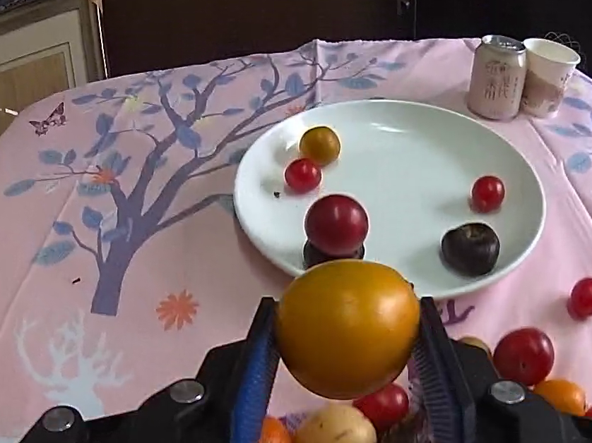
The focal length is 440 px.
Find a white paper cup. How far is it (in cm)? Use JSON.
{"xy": [549, 58], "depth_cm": 43.8}
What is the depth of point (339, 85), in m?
0.535
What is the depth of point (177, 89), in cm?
52.9
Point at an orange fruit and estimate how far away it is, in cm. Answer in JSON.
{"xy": [345, 326], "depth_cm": 9.8}
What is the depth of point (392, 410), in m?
0.215
